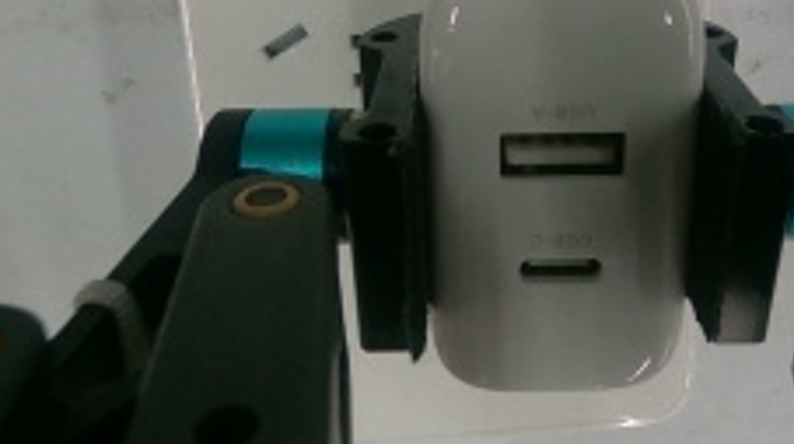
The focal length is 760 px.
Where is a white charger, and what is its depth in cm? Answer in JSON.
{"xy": [564, 43], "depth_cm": 8.8}
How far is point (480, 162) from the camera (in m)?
0.09
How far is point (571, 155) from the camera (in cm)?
9.0
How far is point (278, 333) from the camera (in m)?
0.06
